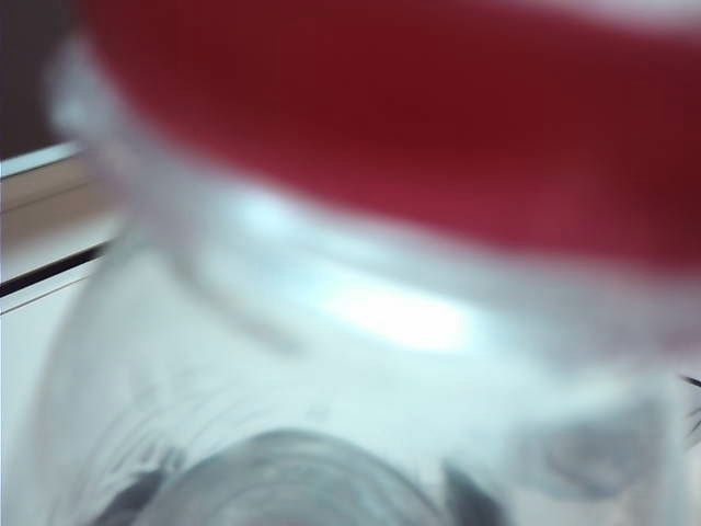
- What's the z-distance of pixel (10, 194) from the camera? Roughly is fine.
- Around 16 inches
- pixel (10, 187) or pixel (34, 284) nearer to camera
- Pixel (34, 284)
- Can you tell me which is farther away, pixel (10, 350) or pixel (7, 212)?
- Pixel (7, 212)
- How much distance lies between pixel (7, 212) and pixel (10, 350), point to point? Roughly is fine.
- Around 6 inches
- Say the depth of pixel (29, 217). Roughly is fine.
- Around 15 inches
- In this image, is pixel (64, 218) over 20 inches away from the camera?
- No
